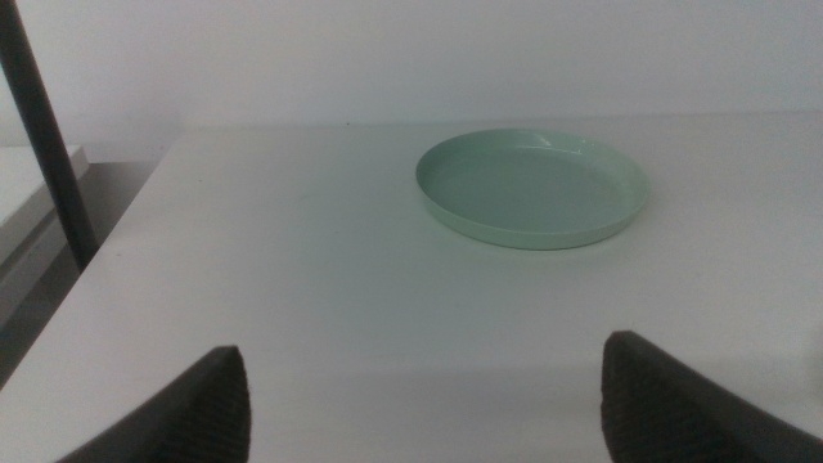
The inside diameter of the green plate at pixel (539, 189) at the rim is 18.4 cm.
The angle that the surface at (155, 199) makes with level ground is 0 deg.
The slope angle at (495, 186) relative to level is 1 deg.
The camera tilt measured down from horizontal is 32 deg.
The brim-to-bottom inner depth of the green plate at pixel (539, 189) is 1.5 cm.
